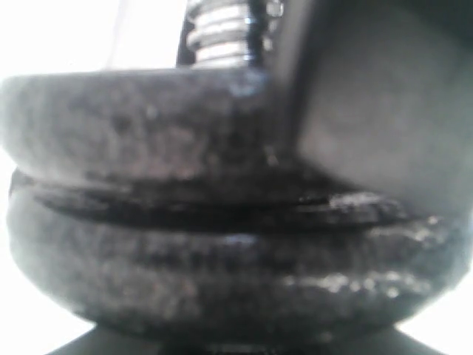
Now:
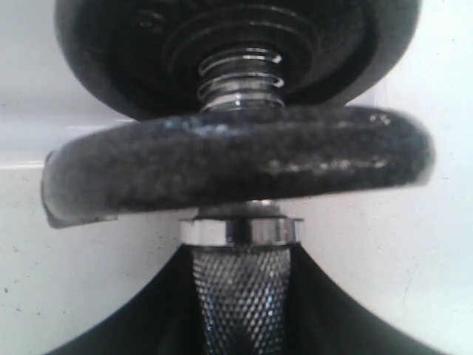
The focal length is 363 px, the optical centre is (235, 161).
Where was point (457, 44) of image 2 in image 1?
out of view
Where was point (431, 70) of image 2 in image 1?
out of view
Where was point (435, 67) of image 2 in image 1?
out of view
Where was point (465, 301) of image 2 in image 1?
out of view
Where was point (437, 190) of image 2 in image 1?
out of view
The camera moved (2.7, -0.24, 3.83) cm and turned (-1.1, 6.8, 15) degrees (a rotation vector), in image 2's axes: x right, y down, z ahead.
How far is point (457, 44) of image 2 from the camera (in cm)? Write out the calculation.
Same point in image 1: out of view, so can't triangulate
Estimated depth ≈ 20.2 cm
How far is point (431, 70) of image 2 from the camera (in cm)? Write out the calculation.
Same point in image 1: out of view, so can't triangulate
Estimated depth ≈ 19.5 cm
